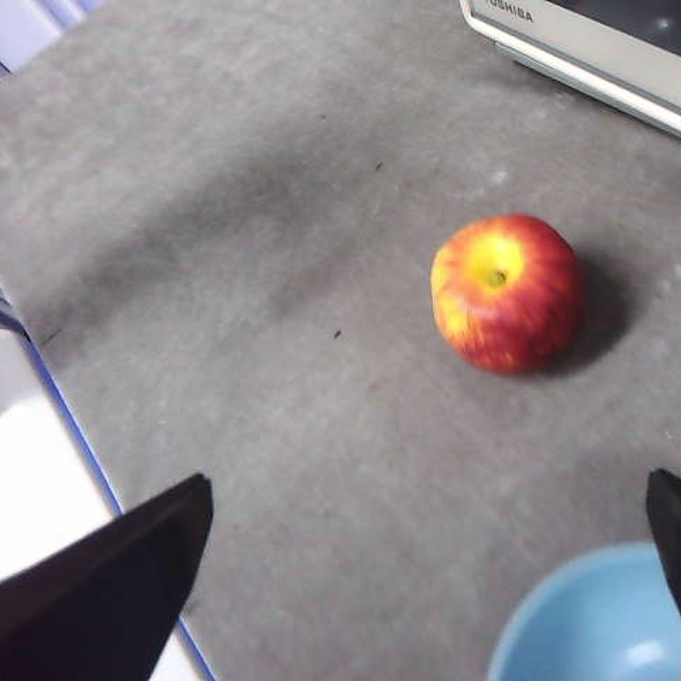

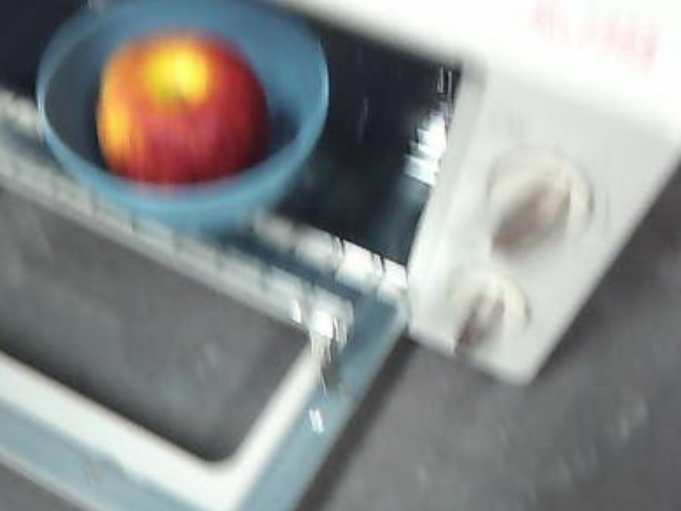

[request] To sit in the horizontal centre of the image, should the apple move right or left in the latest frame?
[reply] right
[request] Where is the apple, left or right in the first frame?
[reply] right
